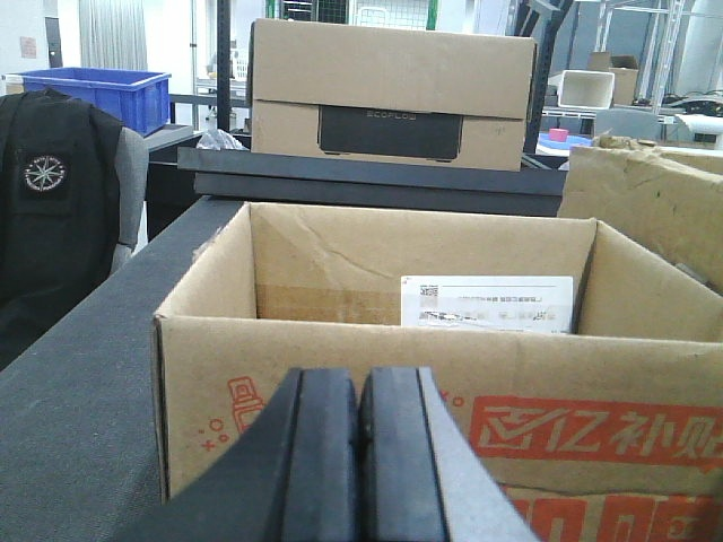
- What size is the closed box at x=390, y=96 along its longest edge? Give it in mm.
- 470 mm.
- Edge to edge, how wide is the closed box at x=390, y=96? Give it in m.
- 0.213 m.
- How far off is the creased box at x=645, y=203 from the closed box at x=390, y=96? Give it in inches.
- 23.3 in.
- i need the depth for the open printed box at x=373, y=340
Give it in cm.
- 20.9 cm.
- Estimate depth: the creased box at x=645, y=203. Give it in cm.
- 38.3 cm.
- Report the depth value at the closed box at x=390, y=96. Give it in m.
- 0.918 m.
